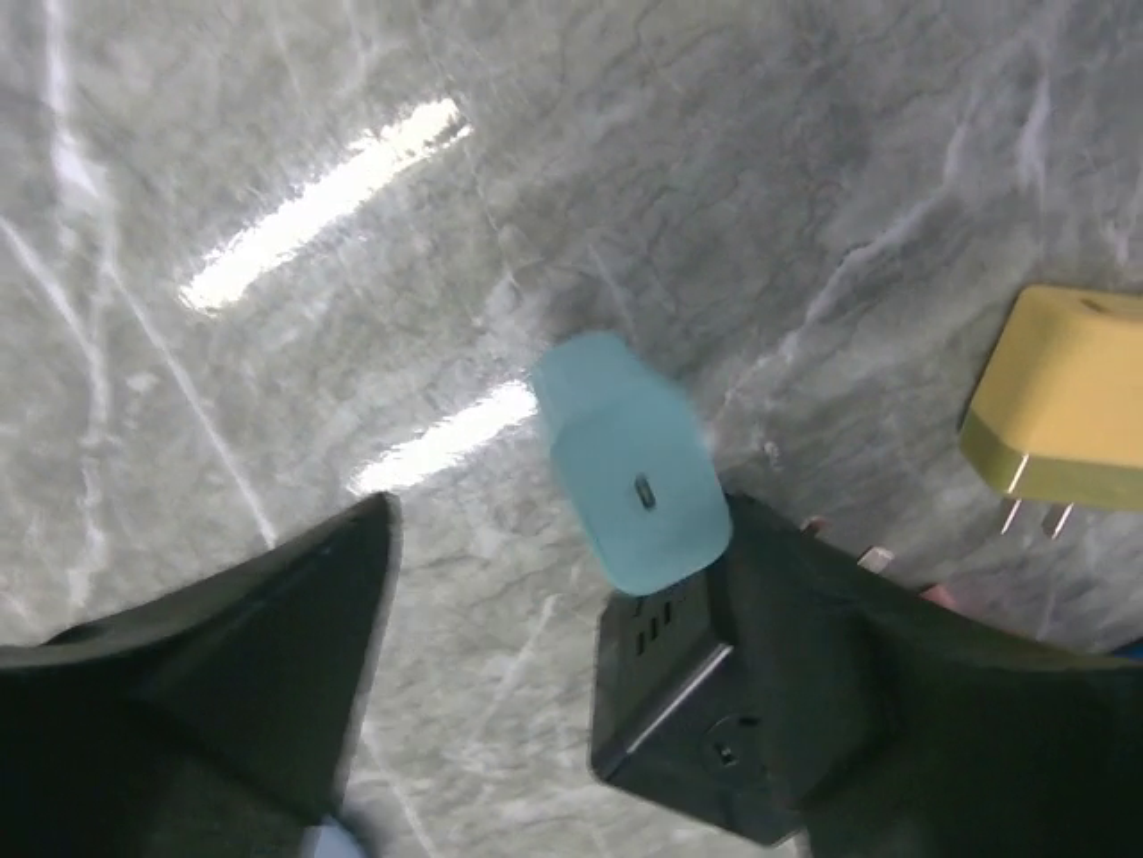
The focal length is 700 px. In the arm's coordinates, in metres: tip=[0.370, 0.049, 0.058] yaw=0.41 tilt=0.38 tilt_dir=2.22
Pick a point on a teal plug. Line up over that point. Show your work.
Teal plug: pixel (629, 463)
Where the gripper would land: (583, 412)
Offset right in the image ≈ 0.015 m
Offset up in the image ≈ 0.024 m (measured in the arm's xy plane; from this camera angle, the point appears below the landing spot)
Image right, in the arm's axes = (cos(yaw), sin(yaw)) = (cos(0.41), sin(0.41)) = (0.917, 0.399)
Image up, in the arm's axes = (-sin(yaw), cos(yaw)) = (-0.399, 0.917)
Move = offset right × image right + offset up × image up = 0.015 × (0.917, 0.399) + 0.024 × (-0.399, 0.917) = (0.004, 0.028) m
Goal = tip + move = (0.370, 0.049) + (0.004, 0.028) = (0.374, 0.077) m
Length of the move = √(0.004² + 0.028²) = 0.028 m
Lined up before the move (within 0.02 m)? 0.028 ≥ 0.02, so no
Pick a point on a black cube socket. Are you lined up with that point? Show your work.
Black cube socket: pixel (697, 715)
Where the gripper would land: (583, 412)
Offset right in the image ≈ 0.032 m
Offset up in the image ≈ -0.045 m
Image right, in the arm's axes = (cos(yaw), sin(yaw)) = (cos(0.41), sin(0.41)) = (0.917, 0.399)
Image up, in the arm's axes = (-sin(yaw), cos(yaw)) = (-0.399, 0.917)
Move = offset right × image right + offset up × image up = 0.032 × (0.917, 0.399) + (-0.045) × (-0.399, 0.917) = (0.047, -0.028) m
Goal = tip + move = (0.370, 0.049) + (0.047, -0.028) = (0.417, 0.021) m
Length of the move = √(0.047² + (-0.028)²) = 0.055 m
Lined up (within 0.02 m)? 0.055 ≥ 0.02, so no
